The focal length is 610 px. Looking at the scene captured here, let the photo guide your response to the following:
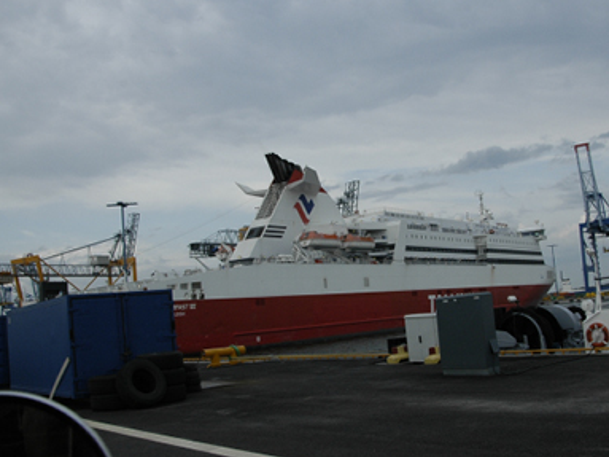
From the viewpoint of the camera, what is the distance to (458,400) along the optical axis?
26.9 ft

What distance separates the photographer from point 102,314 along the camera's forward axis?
12.1 meters

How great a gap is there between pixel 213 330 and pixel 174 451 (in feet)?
72.5

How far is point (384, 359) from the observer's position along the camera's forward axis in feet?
51.3

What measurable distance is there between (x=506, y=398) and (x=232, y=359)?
12840 millimetres

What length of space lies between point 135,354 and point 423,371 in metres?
5.68

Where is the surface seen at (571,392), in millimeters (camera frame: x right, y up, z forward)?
(3523, -2164, 7816)

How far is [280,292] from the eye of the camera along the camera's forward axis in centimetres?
3082

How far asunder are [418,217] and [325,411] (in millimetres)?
34609

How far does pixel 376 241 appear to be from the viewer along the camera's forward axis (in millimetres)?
38572

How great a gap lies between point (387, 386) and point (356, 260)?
26.2 m

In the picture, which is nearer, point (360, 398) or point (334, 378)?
point (360, 398)

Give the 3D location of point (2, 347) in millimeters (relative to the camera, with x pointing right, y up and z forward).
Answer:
(-7854, -3119, 16793)

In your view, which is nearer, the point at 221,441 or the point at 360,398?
the point at 221,441

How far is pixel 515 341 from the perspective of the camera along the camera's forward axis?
14.2 metres

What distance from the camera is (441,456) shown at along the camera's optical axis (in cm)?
542

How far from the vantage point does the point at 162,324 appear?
41.8 feet

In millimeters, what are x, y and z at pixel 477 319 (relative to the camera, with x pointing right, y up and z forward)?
(2929, -1534, 10128)

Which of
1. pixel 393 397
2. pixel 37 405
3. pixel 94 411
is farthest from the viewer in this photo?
pixel 94 411

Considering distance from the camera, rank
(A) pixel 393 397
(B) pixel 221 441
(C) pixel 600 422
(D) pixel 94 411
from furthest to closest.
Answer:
(D) pixel 94 411
(A) pixel 393 397
(B) pixel 221 441
(C) pixel 600 422

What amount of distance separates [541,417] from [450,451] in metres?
1.51

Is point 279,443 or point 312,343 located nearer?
point 279,443

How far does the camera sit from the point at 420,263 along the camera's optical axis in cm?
3970
